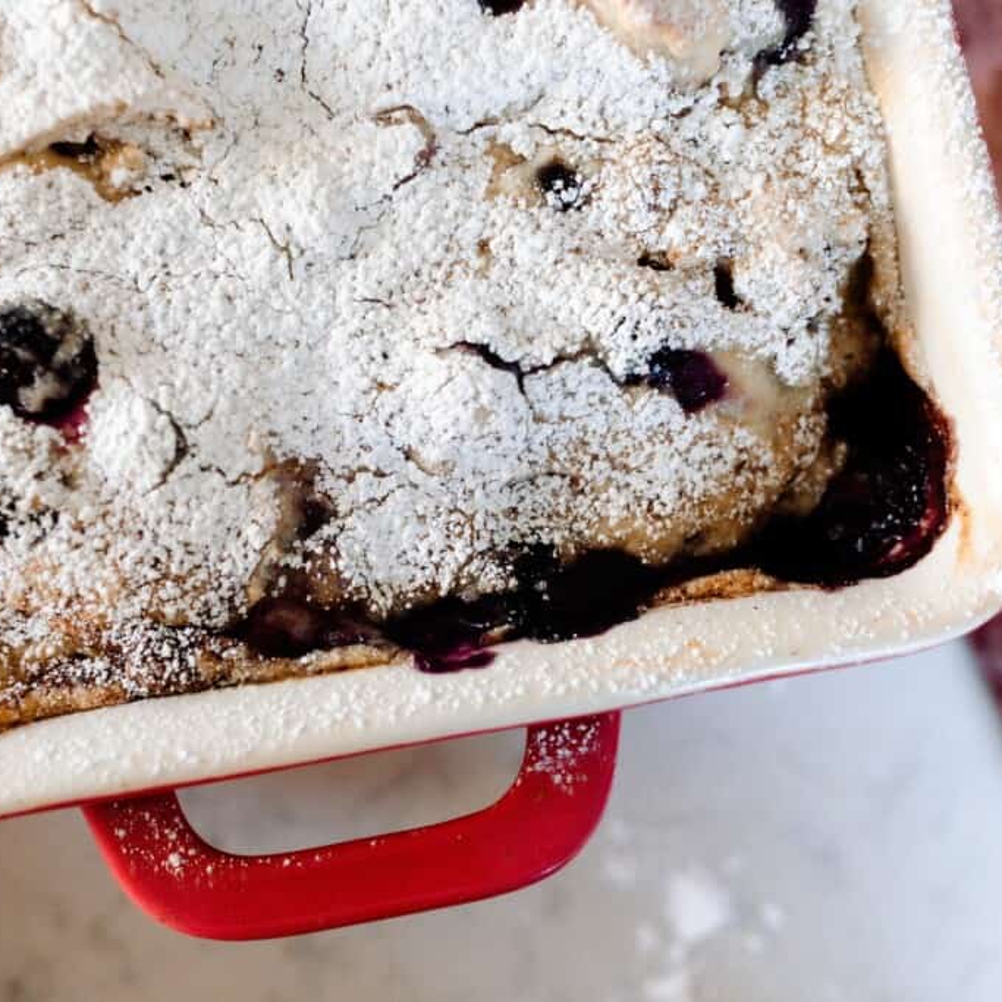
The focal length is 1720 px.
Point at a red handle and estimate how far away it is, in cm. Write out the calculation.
Position in the image: (368, 866)
Edge pixels: (129, 892), (603, 807)
Apparent span = √((603 - 129)² + (892 - 807)²) = 482 px
True span ≈ 8.0 cm
Depth = focal length × true span / apparent span = 1720 × 8.0 / 482 = 28.5 cm
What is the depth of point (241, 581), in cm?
28.6
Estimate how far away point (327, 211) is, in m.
0.29
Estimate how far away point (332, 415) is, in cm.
29.0
